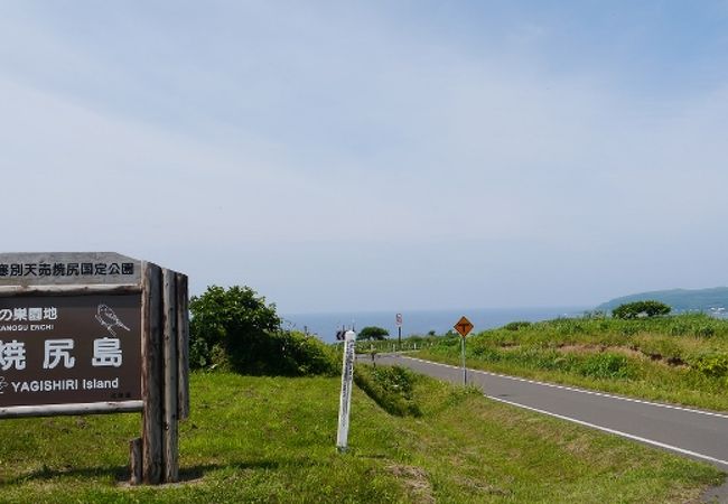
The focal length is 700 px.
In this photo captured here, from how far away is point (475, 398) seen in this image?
20984mm

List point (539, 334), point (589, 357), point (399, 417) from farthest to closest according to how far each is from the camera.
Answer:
1. point (539, 334)
2. point (589, 357)
3. point (399, 417)

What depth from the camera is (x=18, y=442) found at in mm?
9383

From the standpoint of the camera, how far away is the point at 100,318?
315 inches

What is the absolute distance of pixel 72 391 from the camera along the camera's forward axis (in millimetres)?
7898

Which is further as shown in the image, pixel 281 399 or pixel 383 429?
pixel 281 399

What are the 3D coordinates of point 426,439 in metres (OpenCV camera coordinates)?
(1.21, 3.64, 13.57)

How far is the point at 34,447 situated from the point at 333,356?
13.2 m

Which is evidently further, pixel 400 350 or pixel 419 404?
pixel 400 350

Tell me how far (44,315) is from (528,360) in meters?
29.3

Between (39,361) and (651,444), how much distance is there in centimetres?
1060

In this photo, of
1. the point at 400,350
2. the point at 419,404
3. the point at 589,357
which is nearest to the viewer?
the point at 419,404

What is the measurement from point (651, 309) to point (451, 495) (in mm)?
46123

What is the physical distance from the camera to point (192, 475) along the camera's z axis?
8125 mm

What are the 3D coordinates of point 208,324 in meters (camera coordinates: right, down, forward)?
(-4.32, 2.01, 19.50)

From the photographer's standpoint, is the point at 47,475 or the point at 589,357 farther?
the point at 589,357

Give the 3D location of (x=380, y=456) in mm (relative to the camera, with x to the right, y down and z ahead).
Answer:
(229, 2876, 9844)

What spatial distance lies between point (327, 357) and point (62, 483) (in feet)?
45.1

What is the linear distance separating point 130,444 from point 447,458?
19.6ft

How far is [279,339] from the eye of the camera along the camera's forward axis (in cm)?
2016

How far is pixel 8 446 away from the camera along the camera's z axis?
9.19m

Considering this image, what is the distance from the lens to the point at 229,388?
15.6 m

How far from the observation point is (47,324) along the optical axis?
312 inches
